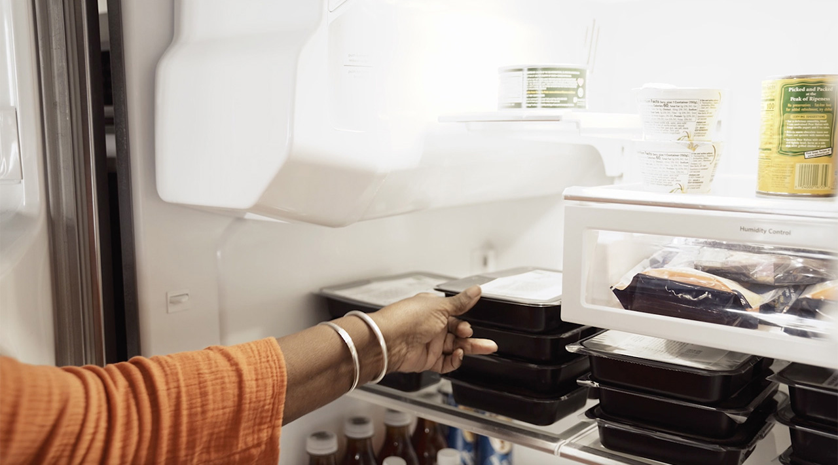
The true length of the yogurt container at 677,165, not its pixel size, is 7.9 centimetres.
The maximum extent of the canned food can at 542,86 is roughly 9.4 centimetres.
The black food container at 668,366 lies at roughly 105.0 centimetres from the camera.
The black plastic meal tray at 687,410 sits 105.9 centimetres from the camera.
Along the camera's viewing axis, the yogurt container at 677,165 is 103.6 centimetres out.
